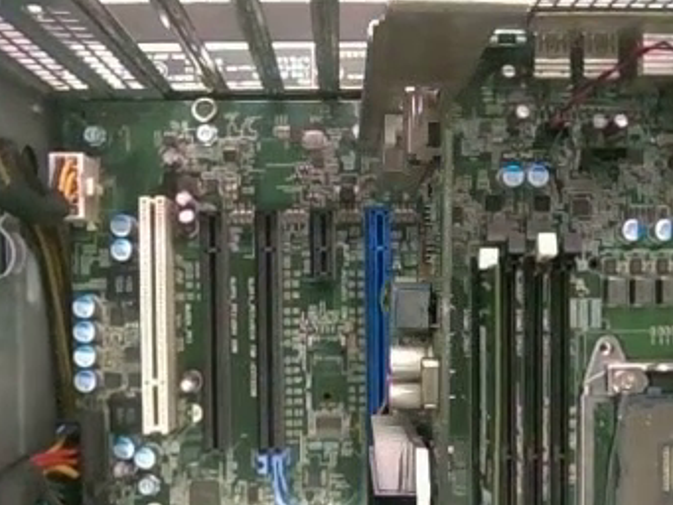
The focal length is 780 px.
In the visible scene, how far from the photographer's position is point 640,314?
0.292 m

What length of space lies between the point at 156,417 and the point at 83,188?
0.278 ft

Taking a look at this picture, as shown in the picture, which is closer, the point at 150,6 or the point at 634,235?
the point at 150,6

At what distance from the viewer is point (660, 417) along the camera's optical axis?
288 millimetres

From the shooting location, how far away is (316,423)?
0.290 metres

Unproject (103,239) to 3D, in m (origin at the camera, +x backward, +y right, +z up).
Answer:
(-0.294, -0.086, 0.004)

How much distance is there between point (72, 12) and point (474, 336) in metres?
0.173

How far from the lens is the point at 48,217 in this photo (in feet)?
0.815

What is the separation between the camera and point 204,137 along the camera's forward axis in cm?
29.8

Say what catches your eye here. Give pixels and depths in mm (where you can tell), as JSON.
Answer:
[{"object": "gpu", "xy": [397, 431]}, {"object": "green motherboard", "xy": [273, 352], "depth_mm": 289}]

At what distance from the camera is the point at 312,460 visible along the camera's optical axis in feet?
0.948

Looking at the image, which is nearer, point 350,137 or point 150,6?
point 150,6

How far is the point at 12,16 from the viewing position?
21.2 centimetres

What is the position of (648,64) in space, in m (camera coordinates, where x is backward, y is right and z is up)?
(-0.270, 0.108, 0.065)

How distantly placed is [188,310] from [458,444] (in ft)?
0.373

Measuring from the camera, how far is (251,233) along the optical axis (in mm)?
295

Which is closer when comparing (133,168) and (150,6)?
(150,6)
